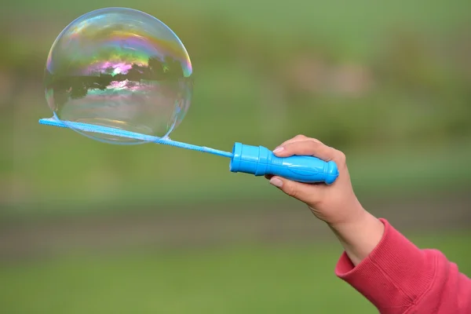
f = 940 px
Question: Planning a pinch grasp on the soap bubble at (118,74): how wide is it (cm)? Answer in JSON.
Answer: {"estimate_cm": 13.1}

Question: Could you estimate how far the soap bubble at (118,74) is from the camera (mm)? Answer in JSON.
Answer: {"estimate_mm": 918}

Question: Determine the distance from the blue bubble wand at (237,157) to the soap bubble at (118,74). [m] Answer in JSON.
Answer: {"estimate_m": 0.167}

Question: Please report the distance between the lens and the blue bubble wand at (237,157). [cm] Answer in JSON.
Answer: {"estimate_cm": 82.8}

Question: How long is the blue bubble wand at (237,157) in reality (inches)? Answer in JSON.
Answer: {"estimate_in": 10.5}

